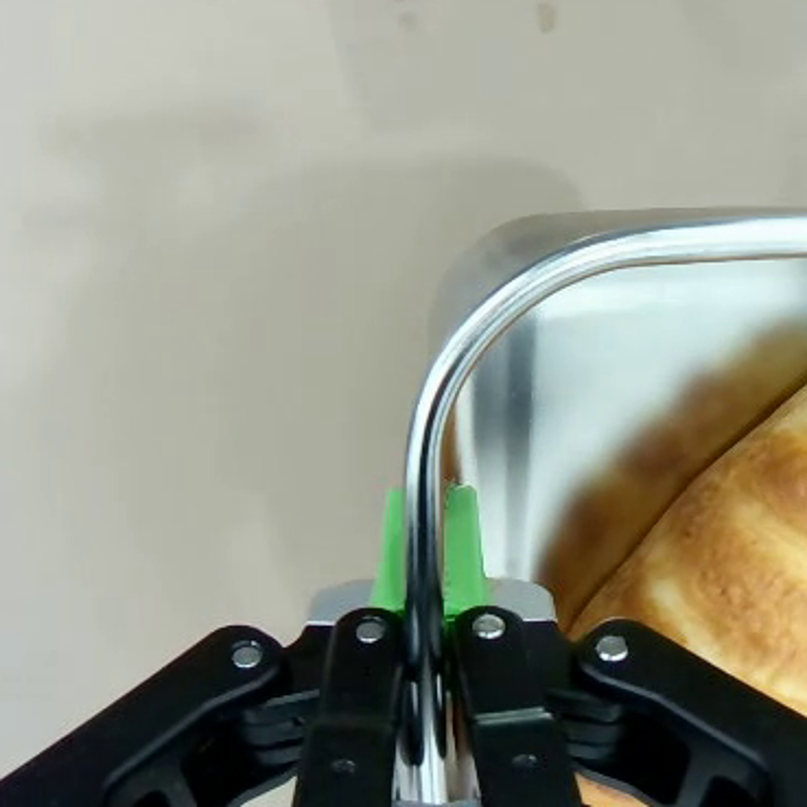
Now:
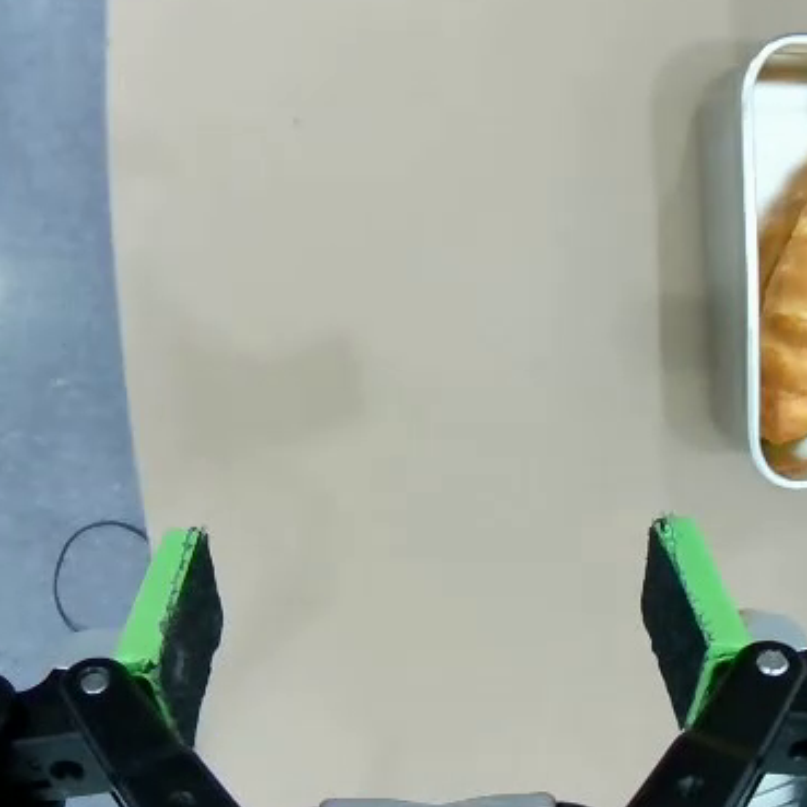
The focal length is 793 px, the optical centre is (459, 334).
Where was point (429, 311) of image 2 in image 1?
[14, 406]
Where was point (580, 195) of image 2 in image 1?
[131, 268]
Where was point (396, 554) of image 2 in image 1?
[53, 629]
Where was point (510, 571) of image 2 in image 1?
[162, 645]
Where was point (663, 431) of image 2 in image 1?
[285, 504]
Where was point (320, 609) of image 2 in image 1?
[8, 675]
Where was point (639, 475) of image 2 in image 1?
[269, 551]
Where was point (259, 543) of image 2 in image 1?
out of view
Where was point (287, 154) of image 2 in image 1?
out of view
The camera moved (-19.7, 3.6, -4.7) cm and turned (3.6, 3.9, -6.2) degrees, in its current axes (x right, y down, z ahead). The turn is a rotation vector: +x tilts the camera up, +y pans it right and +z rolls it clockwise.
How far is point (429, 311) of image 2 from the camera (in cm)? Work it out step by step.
In image 1: (14, 406)
Lens distortion: too large to triangulate
Depth: about 32.8 cm
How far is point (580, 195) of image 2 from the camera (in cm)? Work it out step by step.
In image 1: (131, 268)
Lens distortion: too large to triangulate
Depth: about 33.1 cm
